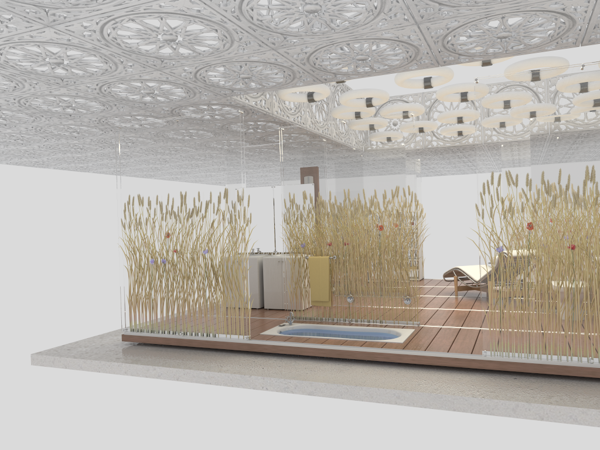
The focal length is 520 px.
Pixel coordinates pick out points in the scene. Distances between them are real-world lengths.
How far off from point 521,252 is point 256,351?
3.07 meters

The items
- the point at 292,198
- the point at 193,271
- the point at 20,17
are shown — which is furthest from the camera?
the point at 292,198

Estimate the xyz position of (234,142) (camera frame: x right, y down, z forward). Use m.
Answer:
(-0.74, -0.93, 5.86)

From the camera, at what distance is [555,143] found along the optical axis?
4588 millimetres

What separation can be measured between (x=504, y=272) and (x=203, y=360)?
326 centimetres

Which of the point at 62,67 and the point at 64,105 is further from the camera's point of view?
the point at 64,105

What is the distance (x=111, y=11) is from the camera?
3558mm

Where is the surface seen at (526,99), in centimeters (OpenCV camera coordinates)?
(204, -113, 467)

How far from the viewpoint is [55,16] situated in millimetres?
3608

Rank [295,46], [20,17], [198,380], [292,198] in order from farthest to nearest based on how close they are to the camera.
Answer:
[292,198], [198,380], [295,46], [20,17]

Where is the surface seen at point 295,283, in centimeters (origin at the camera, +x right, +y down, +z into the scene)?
(-6, 79, 696)

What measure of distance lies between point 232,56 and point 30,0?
168 cm

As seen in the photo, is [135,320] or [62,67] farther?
[135,320]

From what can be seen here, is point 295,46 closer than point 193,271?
Yes

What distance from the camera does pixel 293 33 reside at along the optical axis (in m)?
4.09

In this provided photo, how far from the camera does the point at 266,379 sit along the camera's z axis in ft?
16.4

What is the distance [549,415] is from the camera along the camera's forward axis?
4.03 meters

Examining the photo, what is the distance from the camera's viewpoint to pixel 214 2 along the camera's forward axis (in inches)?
136

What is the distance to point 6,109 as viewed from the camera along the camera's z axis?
6310mm

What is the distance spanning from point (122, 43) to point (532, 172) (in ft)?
12.1

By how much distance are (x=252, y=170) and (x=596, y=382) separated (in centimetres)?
576

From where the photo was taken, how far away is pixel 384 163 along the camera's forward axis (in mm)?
6465

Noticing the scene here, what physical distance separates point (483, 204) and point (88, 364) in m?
4.59
